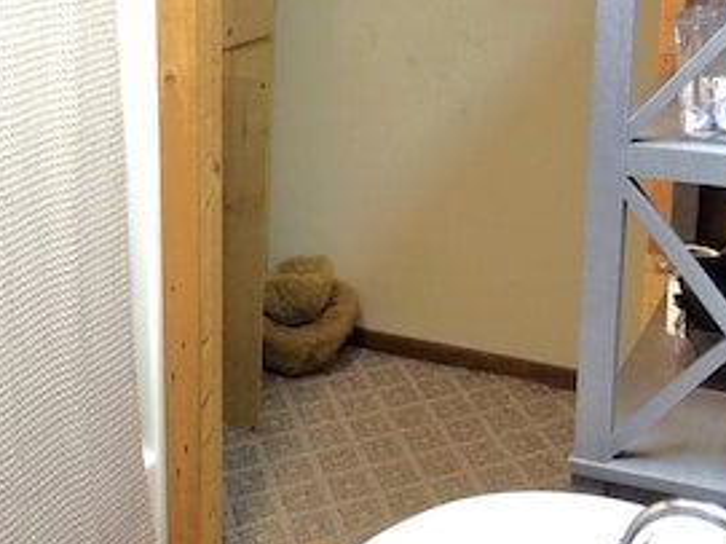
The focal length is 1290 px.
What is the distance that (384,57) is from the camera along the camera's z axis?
335cm

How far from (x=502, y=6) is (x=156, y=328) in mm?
1411

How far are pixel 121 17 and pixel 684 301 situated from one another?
38.8 inches

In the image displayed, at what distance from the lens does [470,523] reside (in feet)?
4.16

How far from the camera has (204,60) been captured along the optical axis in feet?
6.91

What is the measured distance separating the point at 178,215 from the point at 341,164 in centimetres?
137

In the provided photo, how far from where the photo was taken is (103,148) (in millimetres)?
1965

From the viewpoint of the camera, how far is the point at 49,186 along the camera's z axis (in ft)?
6.01

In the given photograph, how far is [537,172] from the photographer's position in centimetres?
331

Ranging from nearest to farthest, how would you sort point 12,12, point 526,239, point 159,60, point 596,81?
point 596,81
point 12,12
point 159,60
point 526,239

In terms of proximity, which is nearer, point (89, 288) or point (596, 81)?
point (596, 81)

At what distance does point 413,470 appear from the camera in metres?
3.02

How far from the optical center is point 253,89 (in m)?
3.08

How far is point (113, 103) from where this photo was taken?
1983mm

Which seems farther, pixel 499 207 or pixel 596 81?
pixel 499 207

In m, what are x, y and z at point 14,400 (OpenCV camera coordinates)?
(-0.49, 0.18, 1.81)

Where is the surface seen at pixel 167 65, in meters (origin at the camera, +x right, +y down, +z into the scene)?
(-0.32, -0.34, 2.08)

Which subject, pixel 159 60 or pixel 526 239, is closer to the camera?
pixel 159 60

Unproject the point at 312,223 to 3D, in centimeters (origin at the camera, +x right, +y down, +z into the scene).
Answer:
(-14, -13, 359)

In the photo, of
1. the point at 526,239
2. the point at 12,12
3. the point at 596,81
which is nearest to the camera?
the point at 596,81

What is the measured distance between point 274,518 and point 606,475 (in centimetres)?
152

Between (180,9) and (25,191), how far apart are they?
452 millimetres

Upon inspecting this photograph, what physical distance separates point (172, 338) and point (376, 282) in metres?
1.40
